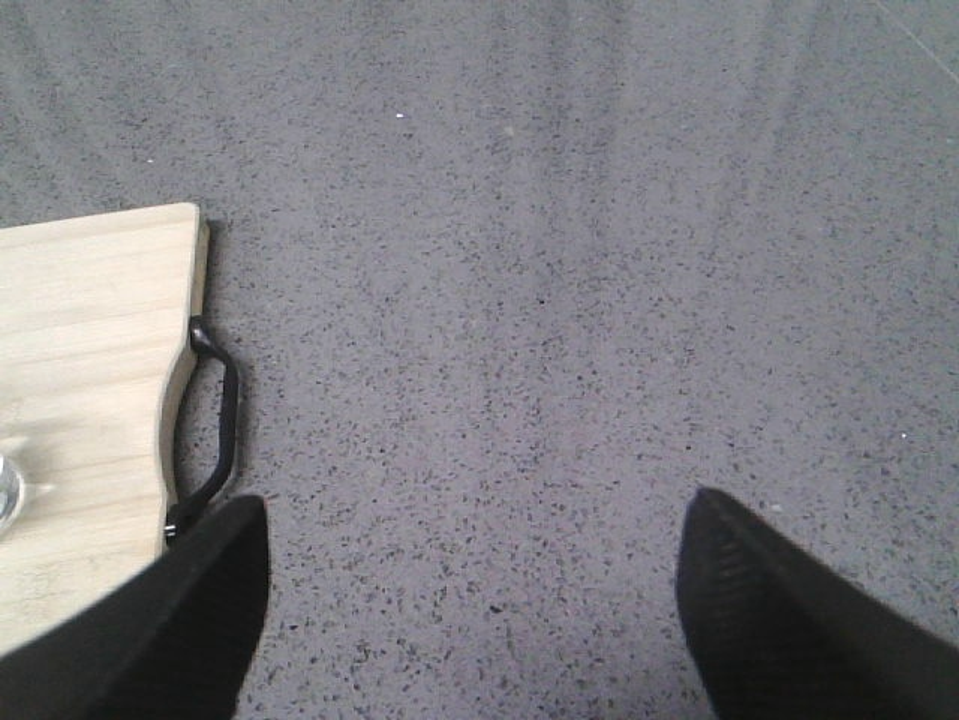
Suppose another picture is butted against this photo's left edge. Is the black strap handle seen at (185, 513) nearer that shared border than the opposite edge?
yes
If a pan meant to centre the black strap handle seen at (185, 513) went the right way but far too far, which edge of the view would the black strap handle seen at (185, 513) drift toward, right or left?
right
